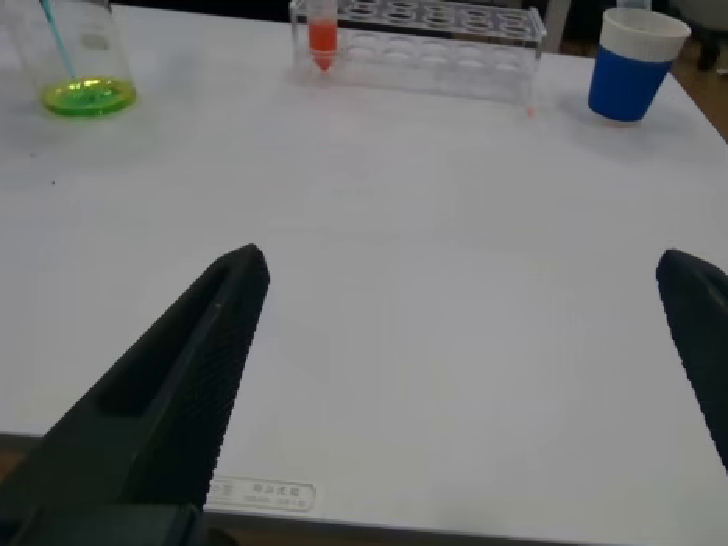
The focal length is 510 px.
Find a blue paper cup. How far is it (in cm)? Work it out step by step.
Pixel: (644, 36)
Endpoints: (597, 59), (666, 72)
Apparent size = sqrt((666 - 597)^2 + (72 - 59)^2) = 70 px
Physical size ≈ 6.2 cm
Distance from the camera = focal length * physical size / apparent size = 510 * 6.2 / 70 = 45.2 cm
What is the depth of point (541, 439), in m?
0.247
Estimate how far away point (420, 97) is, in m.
0.506
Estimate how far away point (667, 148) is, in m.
0.478
